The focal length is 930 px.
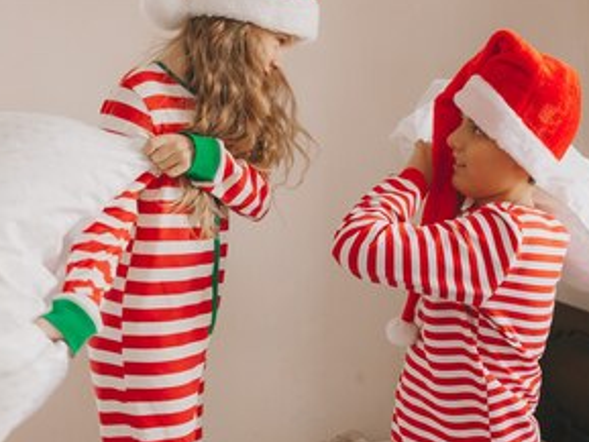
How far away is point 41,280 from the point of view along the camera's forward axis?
3.29 ft

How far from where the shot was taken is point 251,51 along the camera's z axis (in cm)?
132

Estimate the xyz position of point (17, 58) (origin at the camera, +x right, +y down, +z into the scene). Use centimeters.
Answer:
(-57, -33, 201)

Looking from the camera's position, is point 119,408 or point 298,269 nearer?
point 119,408

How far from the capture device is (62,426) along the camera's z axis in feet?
6.88

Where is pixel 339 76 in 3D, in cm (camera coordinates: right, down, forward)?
(11, -34, 222)

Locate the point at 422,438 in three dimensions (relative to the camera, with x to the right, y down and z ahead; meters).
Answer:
(0.19, 0.32, 1.33)

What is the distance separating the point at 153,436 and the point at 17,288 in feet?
1.29

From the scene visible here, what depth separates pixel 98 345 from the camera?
134 centimetres

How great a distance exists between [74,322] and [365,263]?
1.27 feet

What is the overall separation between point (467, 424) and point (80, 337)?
1.88 ft

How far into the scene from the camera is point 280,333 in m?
2.24

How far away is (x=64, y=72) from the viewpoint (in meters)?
2.03

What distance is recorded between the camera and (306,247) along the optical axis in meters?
2.23

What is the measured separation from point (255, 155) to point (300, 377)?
1.01 metres

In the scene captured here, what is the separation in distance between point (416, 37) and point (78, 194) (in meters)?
1.38

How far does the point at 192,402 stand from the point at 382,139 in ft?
3.64

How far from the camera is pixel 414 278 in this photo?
1.19 metres

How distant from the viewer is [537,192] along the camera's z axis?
4.44ft

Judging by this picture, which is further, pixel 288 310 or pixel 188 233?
pixel 288 310
